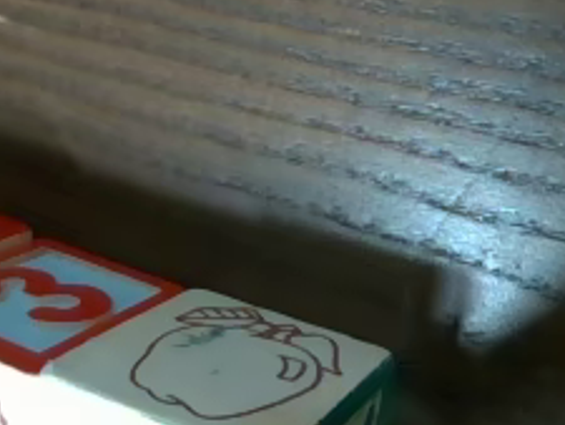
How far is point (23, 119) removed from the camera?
123mm

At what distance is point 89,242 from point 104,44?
2.9 cm

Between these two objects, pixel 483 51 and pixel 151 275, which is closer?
pixel 483 51

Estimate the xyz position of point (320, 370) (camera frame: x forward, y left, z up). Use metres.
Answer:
(0.095, -0.005, -0.018)

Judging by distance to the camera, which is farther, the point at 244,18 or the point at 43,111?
the point at 43,111

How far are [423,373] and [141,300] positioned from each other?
38mm

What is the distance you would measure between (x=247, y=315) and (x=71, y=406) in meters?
0.03

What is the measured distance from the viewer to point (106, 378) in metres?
0.09

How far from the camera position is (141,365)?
0.309 ft

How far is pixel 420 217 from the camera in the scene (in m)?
0.09

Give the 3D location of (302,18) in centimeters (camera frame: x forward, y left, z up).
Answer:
(9.5, -0.3, 2.2)

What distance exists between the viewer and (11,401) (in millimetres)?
94

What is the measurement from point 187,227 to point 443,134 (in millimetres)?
40

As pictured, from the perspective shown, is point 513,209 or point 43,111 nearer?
point 513,209

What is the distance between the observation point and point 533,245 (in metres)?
0.09

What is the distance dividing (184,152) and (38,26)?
2.9 cm

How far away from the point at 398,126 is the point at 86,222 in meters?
0.05

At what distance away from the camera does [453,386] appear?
0.10 m

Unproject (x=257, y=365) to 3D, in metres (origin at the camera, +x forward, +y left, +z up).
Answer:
(0.095, 0.003, -0.018)

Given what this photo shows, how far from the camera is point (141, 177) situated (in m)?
0.11

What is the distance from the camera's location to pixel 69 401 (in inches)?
3.55
